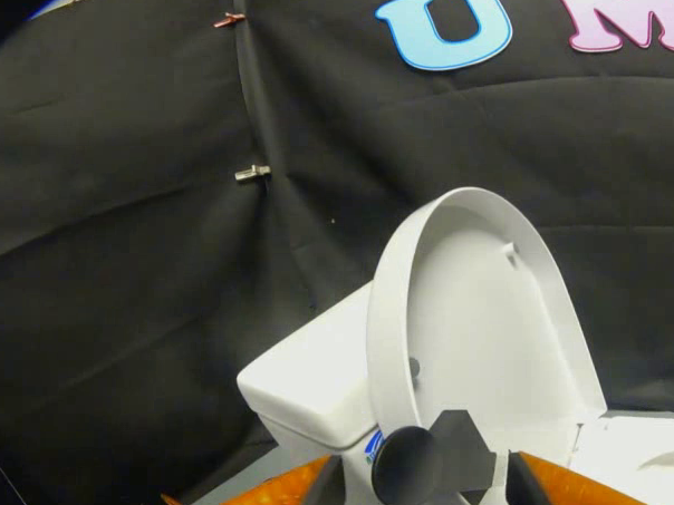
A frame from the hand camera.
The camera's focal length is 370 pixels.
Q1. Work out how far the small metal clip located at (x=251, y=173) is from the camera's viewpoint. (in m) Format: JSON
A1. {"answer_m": 1.104}

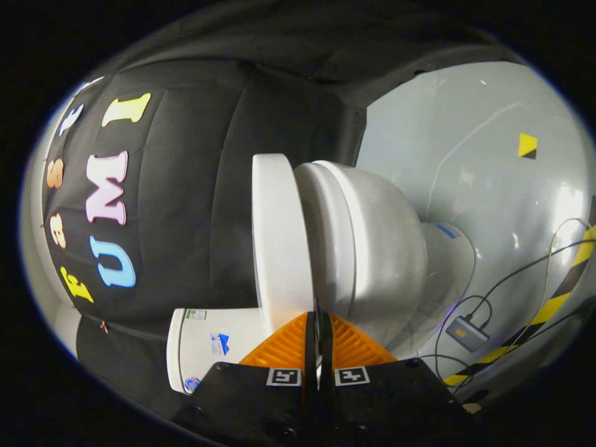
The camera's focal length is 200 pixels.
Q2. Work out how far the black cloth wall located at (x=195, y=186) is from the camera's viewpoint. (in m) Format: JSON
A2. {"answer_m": 0.748}

